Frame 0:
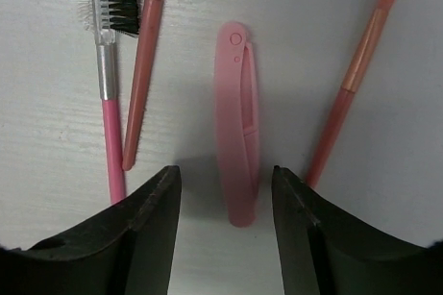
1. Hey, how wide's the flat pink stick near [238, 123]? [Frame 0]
16 mm
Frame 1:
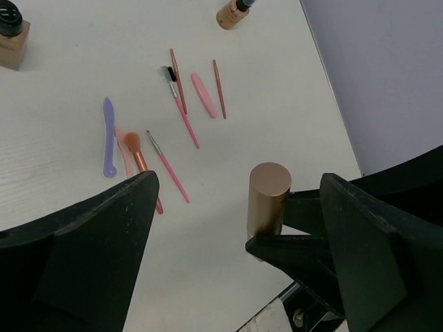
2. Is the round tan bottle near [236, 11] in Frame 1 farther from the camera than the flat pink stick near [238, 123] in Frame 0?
Yes
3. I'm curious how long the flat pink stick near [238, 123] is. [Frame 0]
80 mm
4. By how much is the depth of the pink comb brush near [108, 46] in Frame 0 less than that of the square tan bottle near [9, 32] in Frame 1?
162 mm
